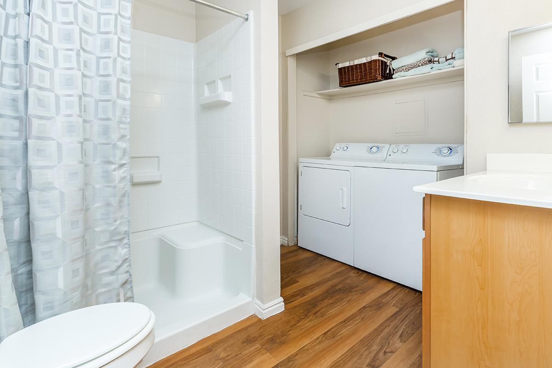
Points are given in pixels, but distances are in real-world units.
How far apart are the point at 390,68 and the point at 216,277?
2149 mm

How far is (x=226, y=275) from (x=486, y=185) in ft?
5.32

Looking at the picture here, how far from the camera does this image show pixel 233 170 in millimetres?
2098

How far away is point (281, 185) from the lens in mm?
3223

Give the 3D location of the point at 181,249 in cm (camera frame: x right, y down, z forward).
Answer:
(-62, 43, 206)

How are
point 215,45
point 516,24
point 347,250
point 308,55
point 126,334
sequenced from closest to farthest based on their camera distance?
1. point 126,334
2. point 516,24
3. point 215,45
4. point 347,250
5. point 308,55

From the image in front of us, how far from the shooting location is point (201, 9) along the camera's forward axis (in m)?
2.47

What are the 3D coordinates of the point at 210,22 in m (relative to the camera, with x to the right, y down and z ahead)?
(-0.48, -1.19, 2.31)

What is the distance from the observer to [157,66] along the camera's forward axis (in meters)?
2.38

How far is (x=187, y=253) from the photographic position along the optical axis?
2059 mm

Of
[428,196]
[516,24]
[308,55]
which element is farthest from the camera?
[308,55]

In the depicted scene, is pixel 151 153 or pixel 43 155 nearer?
pixel 43 155

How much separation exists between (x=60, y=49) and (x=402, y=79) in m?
2.25

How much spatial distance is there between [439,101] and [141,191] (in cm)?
249

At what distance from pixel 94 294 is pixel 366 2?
2535mm

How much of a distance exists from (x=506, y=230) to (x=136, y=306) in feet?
4.32

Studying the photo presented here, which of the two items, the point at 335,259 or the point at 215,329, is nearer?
the point at 215,329

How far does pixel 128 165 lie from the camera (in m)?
1.50

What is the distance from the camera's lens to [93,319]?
1089 millimetres

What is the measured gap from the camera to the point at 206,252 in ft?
6.95

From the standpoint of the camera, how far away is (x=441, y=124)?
102 inches

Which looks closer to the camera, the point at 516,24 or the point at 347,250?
the point at 516,24

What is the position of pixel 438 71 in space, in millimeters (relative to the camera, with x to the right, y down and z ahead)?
(1170, -812, 2258)
